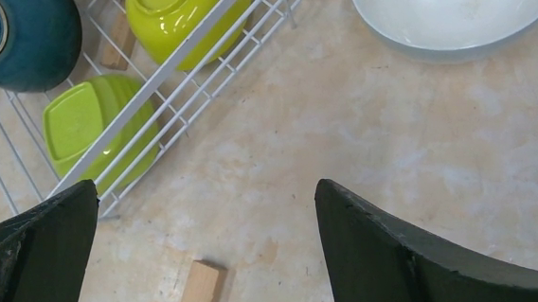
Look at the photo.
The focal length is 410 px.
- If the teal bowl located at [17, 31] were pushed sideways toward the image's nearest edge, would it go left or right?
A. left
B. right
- A. left
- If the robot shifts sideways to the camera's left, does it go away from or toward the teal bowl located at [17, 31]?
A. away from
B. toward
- B. toward
